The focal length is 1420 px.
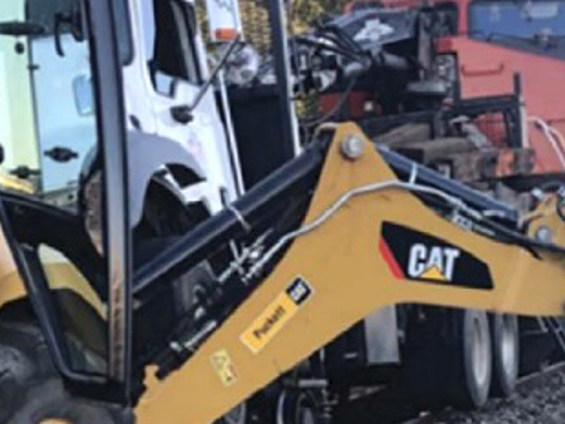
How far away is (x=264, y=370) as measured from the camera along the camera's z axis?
6.08 metres

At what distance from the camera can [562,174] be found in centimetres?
1212

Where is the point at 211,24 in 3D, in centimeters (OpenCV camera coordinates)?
(-42, -110, 837)

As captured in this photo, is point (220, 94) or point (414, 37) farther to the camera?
point (414, 37)

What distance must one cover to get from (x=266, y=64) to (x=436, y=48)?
15.8 feet

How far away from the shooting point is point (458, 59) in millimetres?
14086

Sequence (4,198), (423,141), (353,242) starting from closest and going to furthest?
(4,198), (353,242), (423,141)

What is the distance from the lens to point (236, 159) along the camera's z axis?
8529mm

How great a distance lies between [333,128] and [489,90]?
829 centimetres

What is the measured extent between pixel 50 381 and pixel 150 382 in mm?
935

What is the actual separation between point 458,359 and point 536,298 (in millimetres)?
4500

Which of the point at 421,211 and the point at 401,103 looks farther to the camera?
the point at 401,103

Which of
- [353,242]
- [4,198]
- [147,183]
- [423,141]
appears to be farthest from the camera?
[423,141]

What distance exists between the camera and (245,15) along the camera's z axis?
9.55m

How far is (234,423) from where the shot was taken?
323 inches

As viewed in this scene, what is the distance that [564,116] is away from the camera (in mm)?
13902

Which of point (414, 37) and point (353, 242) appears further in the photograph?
point (414, 37)

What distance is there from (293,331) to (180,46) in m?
2.68

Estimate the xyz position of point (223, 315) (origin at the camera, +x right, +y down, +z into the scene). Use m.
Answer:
(-0.25, 0.44, 6.07)

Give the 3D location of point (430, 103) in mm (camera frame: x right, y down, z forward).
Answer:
(1340, -985, 12842)

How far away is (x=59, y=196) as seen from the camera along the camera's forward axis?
4957 mm

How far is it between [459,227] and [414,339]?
15.8 ft

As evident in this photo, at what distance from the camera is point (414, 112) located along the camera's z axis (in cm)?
1260
